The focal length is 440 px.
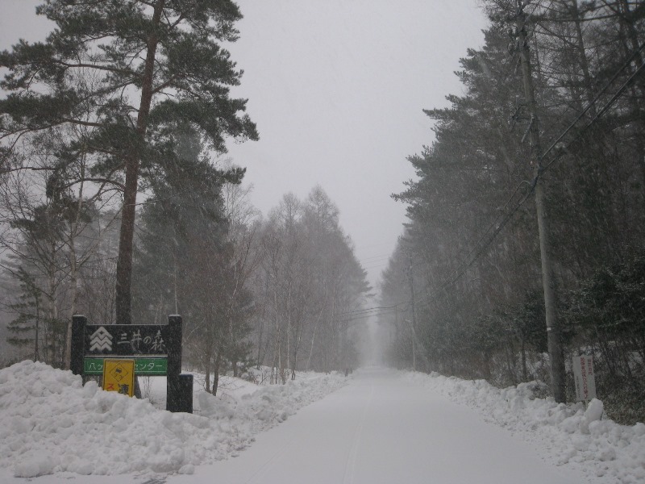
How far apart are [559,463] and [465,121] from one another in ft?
61.1

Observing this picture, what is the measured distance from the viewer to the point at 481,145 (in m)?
20.5

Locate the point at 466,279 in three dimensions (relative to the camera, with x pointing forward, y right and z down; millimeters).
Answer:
(29875, 9813, 2556)

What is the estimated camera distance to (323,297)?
34.0 meters

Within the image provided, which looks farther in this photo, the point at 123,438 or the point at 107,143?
the point at 107,143

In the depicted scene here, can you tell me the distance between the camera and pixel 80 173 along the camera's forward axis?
12.8 meters

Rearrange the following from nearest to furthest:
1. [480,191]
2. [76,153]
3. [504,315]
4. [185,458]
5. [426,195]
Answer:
[185,458] < [76,153] < [504,315] < [480,191] < [426,195]

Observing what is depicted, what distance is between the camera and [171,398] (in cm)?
916

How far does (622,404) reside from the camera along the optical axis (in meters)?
9.00

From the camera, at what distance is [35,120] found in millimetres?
10719

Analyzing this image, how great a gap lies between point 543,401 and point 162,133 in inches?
466

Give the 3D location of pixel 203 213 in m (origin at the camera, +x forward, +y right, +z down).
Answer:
(12.80, -3.47, -0.84)

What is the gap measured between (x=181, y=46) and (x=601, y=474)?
1170cm

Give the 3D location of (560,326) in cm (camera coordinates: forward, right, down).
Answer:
(1166, 634, 224)

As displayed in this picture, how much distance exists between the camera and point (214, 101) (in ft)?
40.0

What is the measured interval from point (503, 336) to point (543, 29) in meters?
10.6

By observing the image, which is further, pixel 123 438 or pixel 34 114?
pixel 34 114

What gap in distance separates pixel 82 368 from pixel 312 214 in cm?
3335

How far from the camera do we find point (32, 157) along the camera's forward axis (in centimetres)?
1276

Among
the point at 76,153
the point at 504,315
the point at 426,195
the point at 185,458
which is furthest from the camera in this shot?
the point at 426,195

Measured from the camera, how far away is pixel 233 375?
22672mm

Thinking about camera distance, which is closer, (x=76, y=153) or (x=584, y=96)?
(x=76, y=153)

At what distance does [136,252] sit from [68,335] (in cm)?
823
